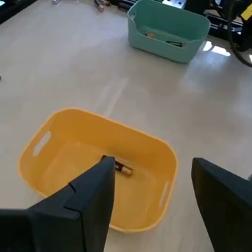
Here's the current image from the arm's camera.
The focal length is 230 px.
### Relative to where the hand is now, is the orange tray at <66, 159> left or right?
left

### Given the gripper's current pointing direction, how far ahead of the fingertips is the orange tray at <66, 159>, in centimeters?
16.4

